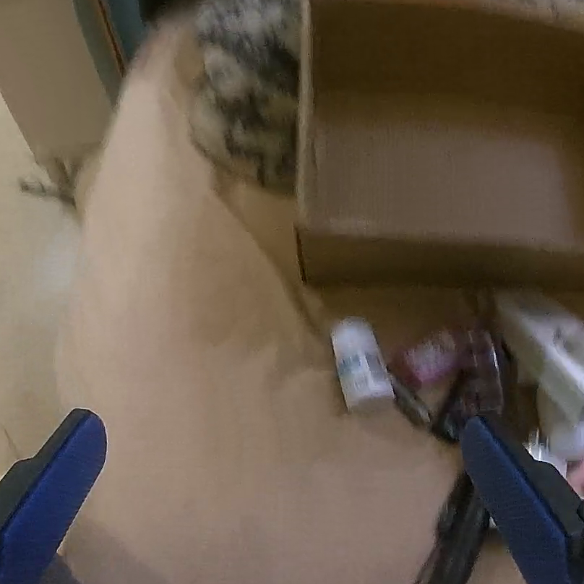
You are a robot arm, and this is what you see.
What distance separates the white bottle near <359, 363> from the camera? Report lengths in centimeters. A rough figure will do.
22

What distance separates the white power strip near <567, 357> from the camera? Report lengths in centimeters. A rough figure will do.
18

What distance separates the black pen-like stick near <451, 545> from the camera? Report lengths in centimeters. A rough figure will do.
17

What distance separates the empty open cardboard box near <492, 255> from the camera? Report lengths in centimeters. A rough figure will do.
20

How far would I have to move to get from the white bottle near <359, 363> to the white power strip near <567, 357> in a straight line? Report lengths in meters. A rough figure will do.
0.10

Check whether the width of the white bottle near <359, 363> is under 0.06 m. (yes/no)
Yes

